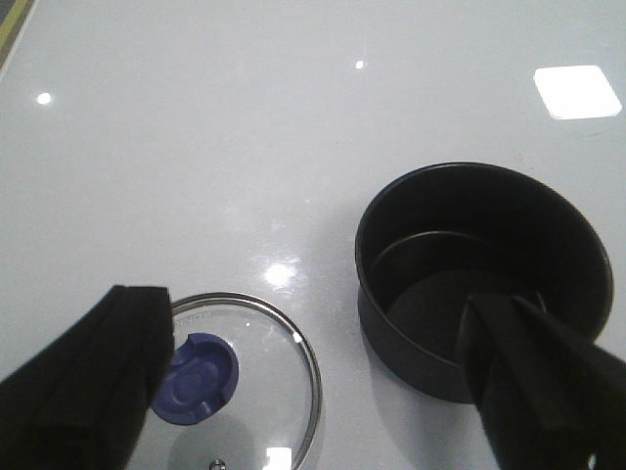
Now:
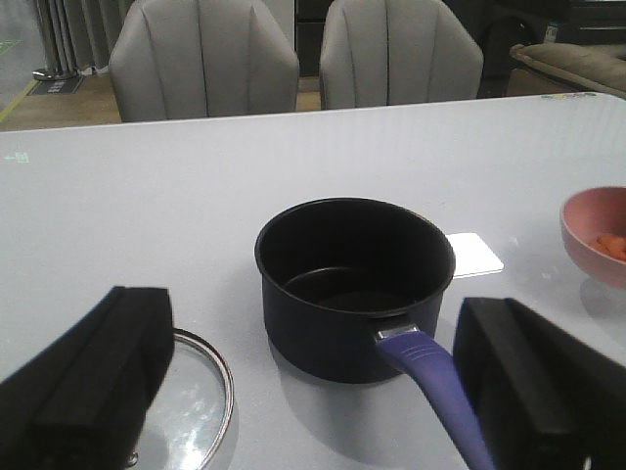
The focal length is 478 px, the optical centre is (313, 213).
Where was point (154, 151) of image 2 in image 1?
[237, 28]
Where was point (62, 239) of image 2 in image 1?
[145, 158]
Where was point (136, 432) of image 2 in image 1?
on the gripper
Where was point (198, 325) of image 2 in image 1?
[286, 296]
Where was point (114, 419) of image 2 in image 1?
on the gripper
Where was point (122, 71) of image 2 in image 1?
out of view
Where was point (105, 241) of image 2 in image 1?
[188, 165]
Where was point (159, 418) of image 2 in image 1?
[248, 408]
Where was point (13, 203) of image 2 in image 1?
[92, 101]
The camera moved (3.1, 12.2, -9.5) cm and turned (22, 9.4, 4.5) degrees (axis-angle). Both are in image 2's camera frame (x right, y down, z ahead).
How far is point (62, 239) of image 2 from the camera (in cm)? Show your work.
Match in image 1: (145, 158)
Lens distortion: small
With the camera's turn undone = (145, 158) rotated by (-22, -9.4, -4.5) degrees = (45, 367)
Disparity in y = 367 − 239 = 128 px
Pixels from centre = 367 − 213 = 154 px
Depth = (focal length × move down − pixels from centre × move ahead) ÷ disparity = (478 × 12.2 − 154 × (-9.5)) ÷ 128 = (5831.6 − (-1463)) ÷ 128 = 7294.6 ÷ 128 = 57.0 cm
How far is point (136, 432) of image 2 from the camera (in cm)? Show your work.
Match in image 1: it moves with the camera, so can't triangulate
Depth ≈ 8.6 cm
